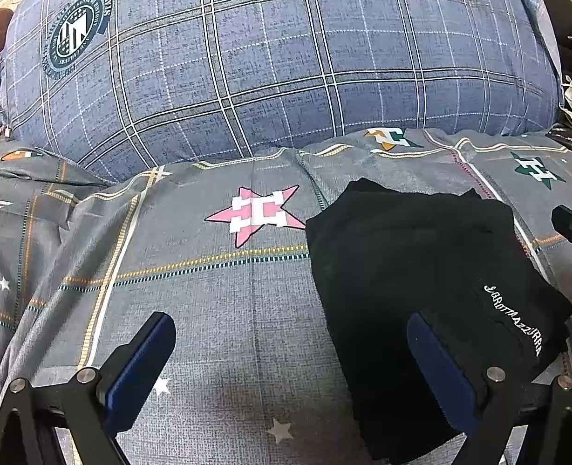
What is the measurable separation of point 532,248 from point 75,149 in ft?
2.096

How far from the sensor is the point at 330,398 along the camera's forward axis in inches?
6.23

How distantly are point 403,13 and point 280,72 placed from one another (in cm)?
23.8

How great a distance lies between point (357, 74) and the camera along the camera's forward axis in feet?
1.248

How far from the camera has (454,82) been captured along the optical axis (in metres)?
0.386

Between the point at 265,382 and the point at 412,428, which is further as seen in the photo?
the point at 265,382

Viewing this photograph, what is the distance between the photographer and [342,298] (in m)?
0.170

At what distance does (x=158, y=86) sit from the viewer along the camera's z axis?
1.160ft

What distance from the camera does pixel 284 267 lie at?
0.778 ft

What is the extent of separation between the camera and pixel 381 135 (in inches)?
15.93

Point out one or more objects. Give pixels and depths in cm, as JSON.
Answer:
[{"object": "black pants", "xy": [416, 298], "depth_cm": 15.4}, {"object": "grey star-patterned bedspread", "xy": [211, 298], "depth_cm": 22.3}]

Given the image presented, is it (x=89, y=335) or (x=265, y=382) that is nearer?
(x=265, y=382)

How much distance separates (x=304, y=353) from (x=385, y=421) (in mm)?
75

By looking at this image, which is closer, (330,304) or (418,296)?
(418,296)

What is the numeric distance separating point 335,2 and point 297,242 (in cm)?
37.1

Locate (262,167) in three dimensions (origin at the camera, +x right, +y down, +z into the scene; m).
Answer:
(-0.030, -0.085, 0.368)

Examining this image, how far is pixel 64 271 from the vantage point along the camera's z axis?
26.1 cm

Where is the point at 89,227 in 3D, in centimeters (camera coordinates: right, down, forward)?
(-26.3, -0.6, 31.8)
